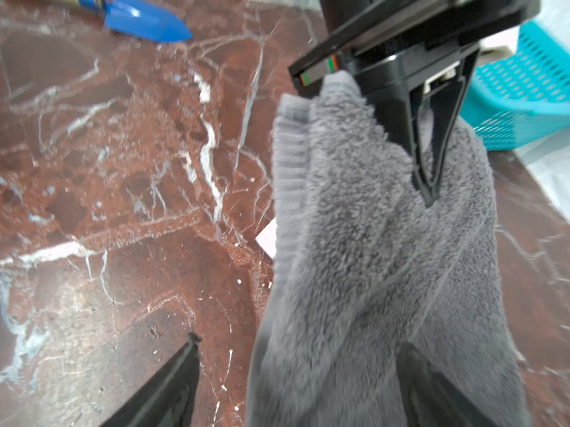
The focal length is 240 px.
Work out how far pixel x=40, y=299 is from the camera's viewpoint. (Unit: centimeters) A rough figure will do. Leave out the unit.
17
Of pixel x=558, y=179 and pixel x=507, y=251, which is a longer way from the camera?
pixel x=558, y=179
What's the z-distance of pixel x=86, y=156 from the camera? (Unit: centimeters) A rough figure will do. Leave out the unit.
23
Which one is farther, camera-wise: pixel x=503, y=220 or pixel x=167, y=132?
pixel x=503, y=220
